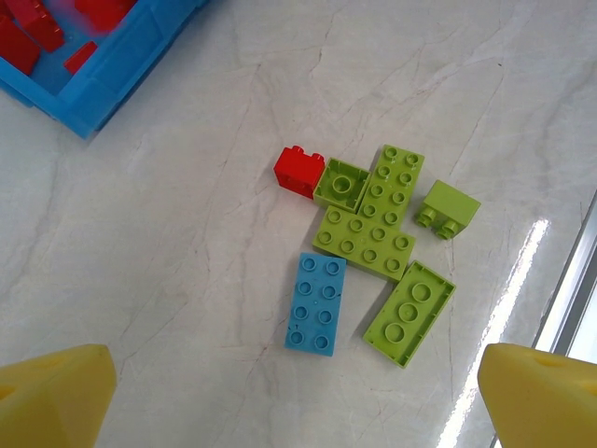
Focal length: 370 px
<question>When the blue brick at <320, 275> is moved to the crosswise green brick at <395, 176>, is the motion up or down in the image?</question>
<answer>up</answer>
<question>To reach the red lego at <297, 170>, which way would the crosswise green brick at <395, 176> need to slide across the image, right or left?</question>
<answer>left</answer>
<question>From what you can see, is the blue brick at <320, 275> narrow enough to fit between fingers opened to 1.6 cm?</question>
<answer>no</answer>
